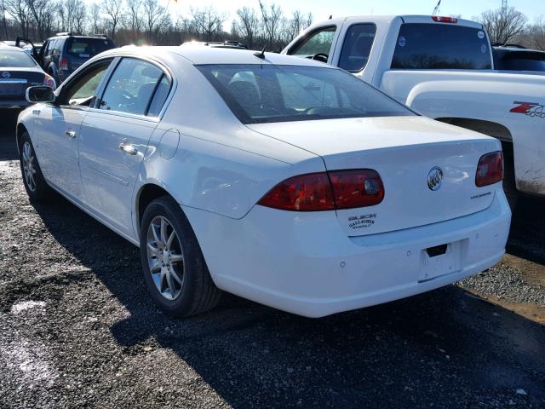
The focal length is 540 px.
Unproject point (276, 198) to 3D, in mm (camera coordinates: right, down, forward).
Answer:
(18, -26, 2512)

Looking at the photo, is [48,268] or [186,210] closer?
[186,210]

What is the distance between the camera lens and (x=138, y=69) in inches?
151

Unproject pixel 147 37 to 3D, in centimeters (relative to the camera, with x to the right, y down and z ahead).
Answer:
(-1472, -1974, 6425)

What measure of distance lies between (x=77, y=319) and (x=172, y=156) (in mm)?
1153

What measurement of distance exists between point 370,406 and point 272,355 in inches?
24.6

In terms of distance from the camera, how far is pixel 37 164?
17.5 feet

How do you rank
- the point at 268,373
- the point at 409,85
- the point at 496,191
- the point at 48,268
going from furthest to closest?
the point at 409,85, the point at 48,268, the point at 496,191, the point at 268,373

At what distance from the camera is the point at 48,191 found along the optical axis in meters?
5.41

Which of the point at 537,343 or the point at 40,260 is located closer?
the point at 537,343

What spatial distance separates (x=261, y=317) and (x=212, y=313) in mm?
311

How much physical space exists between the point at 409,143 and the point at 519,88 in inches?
77.6

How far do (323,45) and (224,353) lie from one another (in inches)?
177

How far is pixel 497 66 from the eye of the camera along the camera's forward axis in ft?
22.8

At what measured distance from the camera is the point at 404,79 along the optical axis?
5.25 metres

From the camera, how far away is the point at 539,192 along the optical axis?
13.8 feet

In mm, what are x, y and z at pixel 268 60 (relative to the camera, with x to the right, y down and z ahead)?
(-27, -1007, 3799)

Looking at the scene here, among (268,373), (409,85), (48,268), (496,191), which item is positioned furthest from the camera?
(409,85)

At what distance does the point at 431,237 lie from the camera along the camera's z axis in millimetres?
2756

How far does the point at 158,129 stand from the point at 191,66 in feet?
1.50

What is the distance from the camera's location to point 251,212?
2.59 metres

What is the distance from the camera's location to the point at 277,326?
10.6 feet

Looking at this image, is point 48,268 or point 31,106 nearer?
point 48,268
